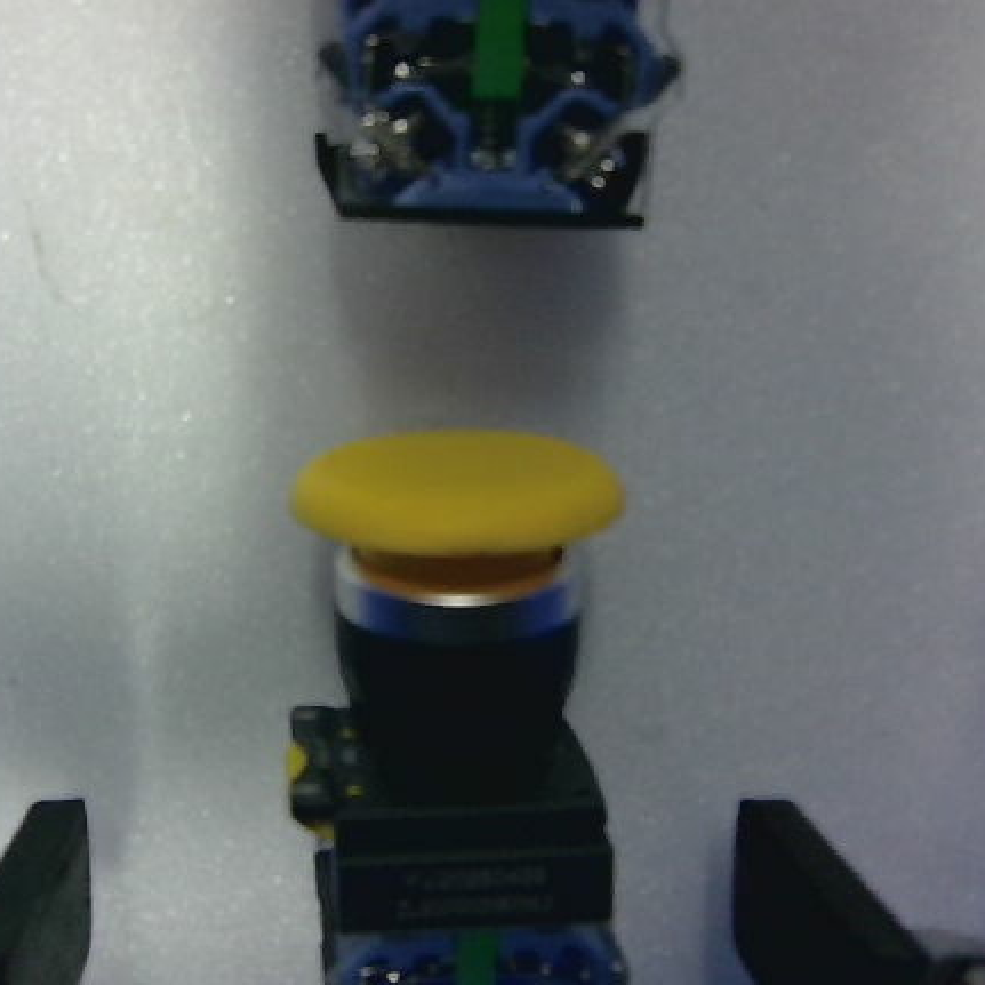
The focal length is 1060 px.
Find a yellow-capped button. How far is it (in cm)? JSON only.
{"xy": [449, 492], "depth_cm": 12.3}
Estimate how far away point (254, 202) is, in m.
0.139
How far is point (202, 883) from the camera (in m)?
0.155
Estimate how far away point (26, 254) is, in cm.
14.0
